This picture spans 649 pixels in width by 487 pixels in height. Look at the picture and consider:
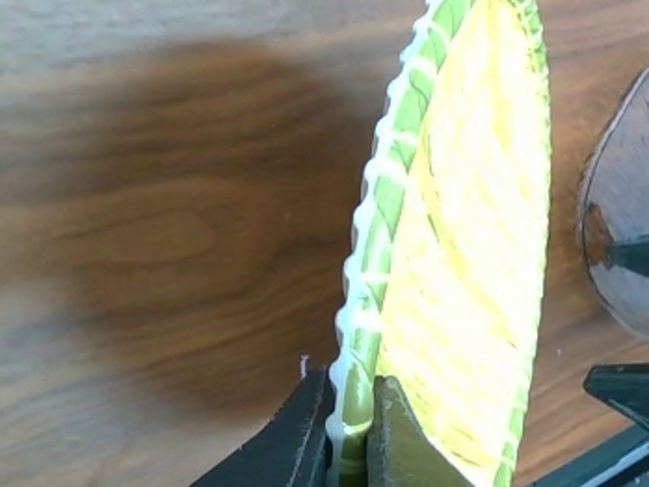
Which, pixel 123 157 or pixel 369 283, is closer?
pixel 369 283

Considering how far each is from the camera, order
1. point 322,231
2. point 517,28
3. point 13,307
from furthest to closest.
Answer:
point 322,231 > point 13,307 > point 517,28

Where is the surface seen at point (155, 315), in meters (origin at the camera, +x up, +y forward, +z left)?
(-0.024, 0.249, 0.056)

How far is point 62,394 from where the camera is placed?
0.24 m

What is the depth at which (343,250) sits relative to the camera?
0.28m

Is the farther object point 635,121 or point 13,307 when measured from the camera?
point 635,121

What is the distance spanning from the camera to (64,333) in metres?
0.23

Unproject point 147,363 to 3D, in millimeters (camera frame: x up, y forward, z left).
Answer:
(-41, 251, 59)

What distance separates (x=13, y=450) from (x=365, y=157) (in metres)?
0.16

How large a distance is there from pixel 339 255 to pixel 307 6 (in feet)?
0.30

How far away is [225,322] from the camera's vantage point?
26.3 centimetres

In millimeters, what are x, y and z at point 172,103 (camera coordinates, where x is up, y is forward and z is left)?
(45, 238, 48)

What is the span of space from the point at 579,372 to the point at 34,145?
0.938 ft

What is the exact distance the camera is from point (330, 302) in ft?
0.93

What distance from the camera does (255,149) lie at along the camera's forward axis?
0.841 ft

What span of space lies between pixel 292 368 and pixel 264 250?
50mm

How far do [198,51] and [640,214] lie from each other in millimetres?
255

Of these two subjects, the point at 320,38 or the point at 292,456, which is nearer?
the point at 292,456

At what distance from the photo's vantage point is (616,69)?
34.4cm

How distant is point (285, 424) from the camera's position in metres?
0.11

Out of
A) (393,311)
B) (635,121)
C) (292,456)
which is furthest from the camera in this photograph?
(635,121)

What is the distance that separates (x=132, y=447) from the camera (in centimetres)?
25.4

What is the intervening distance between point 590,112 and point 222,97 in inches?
7.37
